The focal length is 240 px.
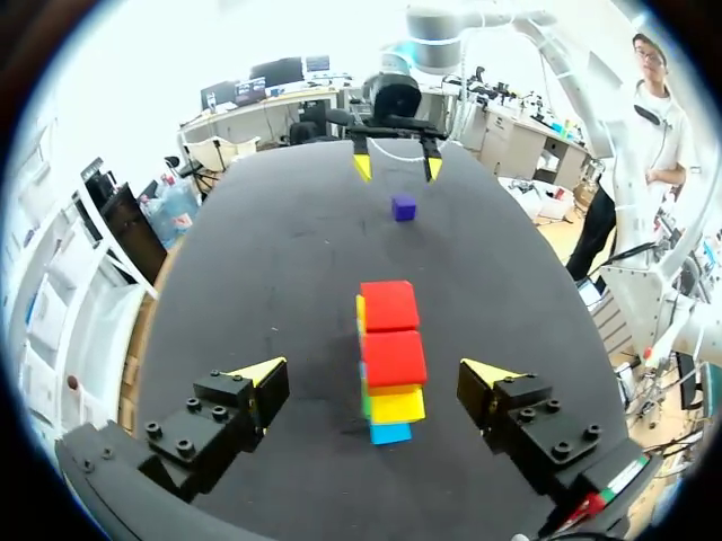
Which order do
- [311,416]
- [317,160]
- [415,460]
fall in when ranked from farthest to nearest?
[317,160] → [311,416] → [415,460]

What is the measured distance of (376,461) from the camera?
0.168 meters

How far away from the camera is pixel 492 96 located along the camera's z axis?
1.419 metres

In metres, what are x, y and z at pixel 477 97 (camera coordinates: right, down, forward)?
(0.957, -1.622, 1.541)

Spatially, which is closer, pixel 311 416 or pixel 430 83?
pixel 311 416

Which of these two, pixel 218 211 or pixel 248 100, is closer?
pixel 218 211

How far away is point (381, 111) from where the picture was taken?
294mm

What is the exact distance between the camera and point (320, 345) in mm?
242

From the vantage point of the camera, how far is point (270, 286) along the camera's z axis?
11.31 inches

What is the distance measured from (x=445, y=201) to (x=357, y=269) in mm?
230

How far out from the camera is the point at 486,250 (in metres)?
0.336

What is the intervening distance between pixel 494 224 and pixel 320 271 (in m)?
0.307

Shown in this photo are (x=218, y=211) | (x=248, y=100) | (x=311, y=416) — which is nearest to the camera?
(x=311, y=416)

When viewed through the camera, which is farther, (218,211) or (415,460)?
(218,211)

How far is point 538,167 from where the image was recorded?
5.146ft

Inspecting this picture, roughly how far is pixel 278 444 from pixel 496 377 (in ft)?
0.668

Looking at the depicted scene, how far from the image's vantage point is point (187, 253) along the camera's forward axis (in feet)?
1.072

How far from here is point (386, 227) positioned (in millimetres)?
362

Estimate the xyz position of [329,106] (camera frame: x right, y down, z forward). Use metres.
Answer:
(-0.395, -1.596, 1.795)

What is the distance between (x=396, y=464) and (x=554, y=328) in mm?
262

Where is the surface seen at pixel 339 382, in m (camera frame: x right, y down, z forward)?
(-0.033, 0.105, 0.217)

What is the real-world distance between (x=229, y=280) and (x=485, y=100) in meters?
2.282
